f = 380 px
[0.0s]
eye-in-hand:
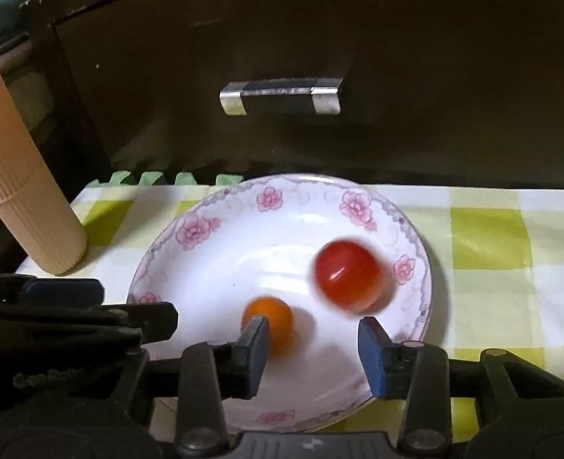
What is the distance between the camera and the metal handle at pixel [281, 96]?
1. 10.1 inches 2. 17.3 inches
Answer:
1. 10.1 inches
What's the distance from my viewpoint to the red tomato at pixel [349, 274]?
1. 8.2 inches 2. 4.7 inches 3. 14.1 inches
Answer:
1. 8.2 inches
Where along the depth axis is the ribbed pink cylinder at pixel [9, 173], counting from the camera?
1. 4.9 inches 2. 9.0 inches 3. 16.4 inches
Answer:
2. 9.0 inches
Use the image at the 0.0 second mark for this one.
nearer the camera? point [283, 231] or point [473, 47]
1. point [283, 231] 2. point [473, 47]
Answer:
2. point [473, 47]
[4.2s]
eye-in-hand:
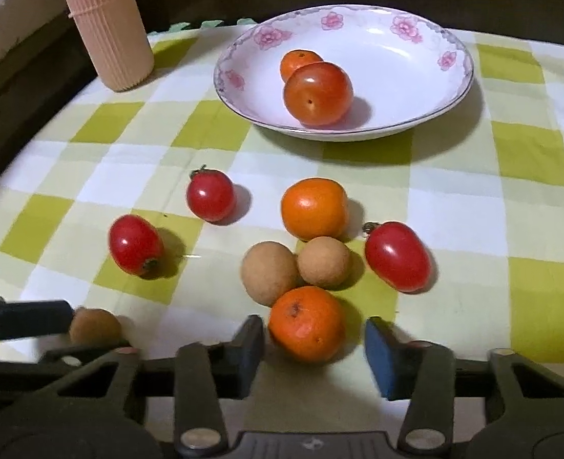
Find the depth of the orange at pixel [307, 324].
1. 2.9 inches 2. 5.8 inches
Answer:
2. 5.8 inches
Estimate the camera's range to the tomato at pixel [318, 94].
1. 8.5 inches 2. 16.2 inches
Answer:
1. 8.5 inches
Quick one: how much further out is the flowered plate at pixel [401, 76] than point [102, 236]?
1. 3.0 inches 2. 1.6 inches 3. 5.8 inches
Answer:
2. 1.6 inches
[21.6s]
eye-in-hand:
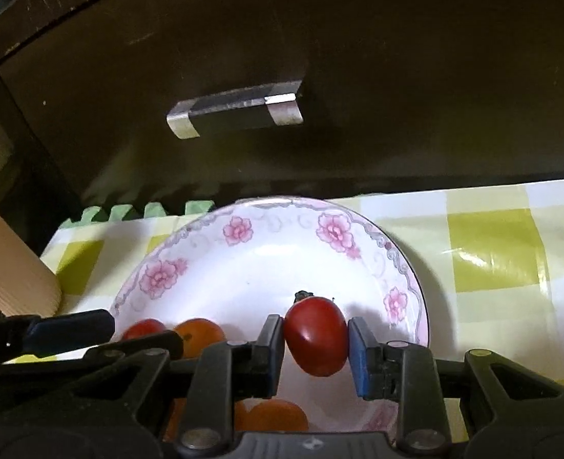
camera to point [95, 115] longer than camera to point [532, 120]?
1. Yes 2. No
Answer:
1. Yes
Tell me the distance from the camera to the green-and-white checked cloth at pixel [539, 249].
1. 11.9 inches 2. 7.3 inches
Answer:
2. 7.3 inches
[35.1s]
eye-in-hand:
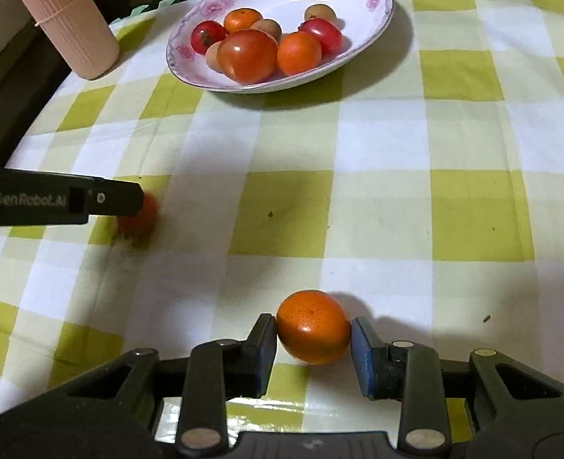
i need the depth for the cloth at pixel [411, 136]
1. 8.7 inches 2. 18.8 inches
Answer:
1. 8.7 inches
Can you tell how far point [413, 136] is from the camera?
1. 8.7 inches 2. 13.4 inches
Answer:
1. 8.7 inches
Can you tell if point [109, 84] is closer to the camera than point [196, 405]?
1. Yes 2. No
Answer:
2. No
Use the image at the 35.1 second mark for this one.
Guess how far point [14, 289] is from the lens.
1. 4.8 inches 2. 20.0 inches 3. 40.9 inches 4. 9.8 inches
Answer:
4. 9.8 inches
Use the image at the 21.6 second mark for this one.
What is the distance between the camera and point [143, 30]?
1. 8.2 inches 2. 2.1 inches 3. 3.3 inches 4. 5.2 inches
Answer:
1. 8.2 inches
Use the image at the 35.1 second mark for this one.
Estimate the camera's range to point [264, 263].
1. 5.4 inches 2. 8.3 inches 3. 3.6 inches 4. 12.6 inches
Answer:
2. 8.3 inches
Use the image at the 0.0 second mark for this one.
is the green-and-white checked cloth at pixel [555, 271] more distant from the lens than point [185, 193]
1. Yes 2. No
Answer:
2. No
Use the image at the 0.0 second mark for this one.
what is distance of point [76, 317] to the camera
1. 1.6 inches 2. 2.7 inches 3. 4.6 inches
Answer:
3. 4.6 inches
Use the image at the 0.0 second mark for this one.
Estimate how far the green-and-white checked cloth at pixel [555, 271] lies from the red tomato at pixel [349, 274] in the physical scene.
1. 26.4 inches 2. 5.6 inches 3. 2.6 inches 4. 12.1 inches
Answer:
2. 5.6 inches
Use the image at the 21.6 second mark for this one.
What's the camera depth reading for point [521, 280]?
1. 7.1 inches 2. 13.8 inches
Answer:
1. 7.1 inches
